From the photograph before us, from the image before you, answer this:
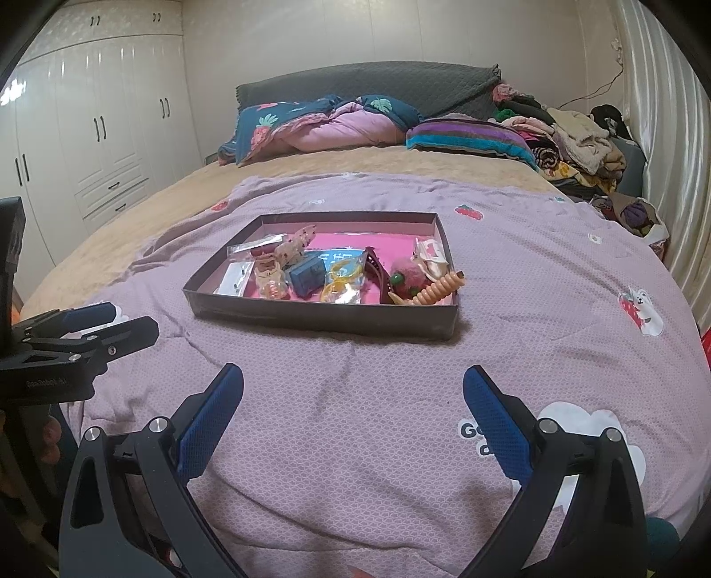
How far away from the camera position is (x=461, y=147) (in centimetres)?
102.3

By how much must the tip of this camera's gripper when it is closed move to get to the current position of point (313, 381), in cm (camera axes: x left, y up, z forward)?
(3.5, -4.0, 9.3)

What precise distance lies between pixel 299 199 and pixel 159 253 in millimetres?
324

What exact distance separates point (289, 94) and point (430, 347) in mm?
2328

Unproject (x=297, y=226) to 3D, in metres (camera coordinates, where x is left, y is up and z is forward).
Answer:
(0.094, 0.110, 0.447)

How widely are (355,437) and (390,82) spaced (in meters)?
2.210

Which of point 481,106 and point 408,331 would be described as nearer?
point 408,331

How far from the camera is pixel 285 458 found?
0.553 feet

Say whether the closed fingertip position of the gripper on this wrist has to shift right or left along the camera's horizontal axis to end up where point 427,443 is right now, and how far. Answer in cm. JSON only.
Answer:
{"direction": "right", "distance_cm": 5.2}

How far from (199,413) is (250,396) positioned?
0.154 metres

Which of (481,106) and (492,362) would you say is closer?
(492,362)

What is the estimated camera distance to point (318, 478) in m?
0.156

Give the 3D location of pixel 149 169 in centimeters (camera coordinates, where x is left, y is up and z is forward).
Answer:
(186.8, 112.9, 179.7)

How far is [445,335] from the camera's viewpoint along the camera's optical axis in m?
0.242

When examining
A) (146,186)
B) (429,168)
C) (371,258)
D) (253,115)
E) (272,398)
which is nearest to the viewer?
(272,398)

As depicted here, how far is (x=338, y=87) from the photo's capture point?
1.682m

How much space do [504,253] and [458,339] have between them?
18.9cm

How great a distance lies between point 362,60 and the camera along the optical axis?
5.375ft

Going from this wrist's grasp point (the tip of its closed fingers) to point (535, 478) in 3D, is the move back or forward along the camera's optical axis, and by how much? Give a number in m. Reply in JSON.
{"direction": "back", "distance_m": 0.085}

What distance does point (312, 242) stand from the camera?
0.422 metres

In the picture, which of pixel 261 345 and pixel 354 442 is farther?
pixel 261 345

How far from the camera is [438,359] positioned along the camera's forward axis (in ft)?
0.746

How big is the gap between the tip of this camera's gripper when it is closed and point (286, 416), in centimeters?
10.6

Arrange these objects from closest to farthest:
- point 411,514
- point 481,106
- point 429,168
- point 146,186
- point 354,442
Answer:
point 411,514 → point 354,442 → point 429,168 → point 481,106 → point 146,186

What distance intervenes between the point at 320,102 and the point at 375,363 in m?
1.471

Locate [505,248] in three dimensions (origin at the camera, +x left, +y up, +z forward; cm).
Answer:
(-22.9, 6.6, 36.0)

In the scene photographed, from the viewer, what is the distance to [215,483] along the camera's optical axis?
148 mm
